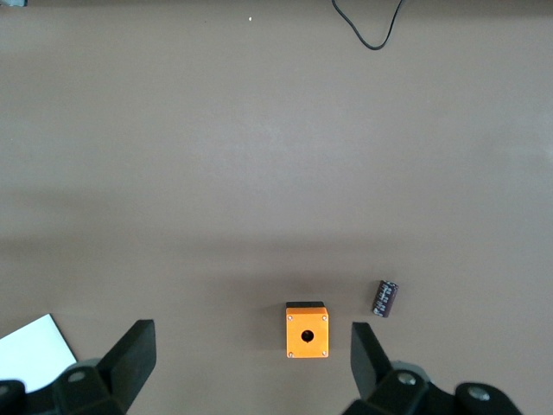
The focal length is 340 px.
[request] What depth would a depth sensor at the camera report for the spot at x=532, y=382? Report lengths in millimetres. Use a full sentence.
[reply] The distance between the lens and the spot at x=532, y=382 is 643 millimeters.
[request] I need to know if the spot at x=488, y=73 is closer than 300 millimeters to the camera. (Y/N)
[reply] N.
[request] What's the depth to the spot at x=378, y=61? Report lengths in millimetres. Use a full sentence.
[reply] From where the picture was taken, the spot at x=378, y=61 is about 597 millimeters away.
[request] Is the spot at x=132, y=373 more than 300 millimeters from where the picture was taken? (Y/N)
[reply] N.
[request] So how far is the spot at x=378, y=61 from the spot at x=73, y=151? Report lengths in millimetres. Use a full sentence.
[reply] As the crow flies, the spot at x=378, y=61 to the spot at x=73, y=151 is 580 millimeters.
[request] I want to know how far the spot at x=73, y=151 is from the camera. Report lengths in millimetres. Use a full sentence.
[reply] The spot at x=73, y=151 sits 612 millimeters from the camera.
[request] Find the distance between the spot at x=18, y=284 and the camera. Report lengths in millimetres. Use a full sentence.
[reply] From where the picture was taken, the spot at x=18, y=284 is about 631 millimeters away.
